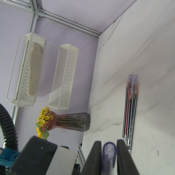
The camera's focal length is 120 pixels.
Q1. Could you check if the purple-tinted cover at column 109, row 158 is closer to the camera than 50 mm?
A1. No.

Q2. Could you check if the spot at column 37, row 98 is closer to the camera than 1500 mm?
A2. Yes.

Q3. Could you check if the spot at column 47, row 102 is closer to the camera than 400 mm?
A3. No.

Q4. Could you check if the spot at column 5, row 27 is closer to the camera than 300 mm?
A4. No.

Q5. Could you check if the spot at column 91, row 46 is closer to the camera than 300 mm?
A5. No.

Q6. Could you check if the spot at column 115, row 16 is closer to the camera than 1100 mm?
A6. Yes.

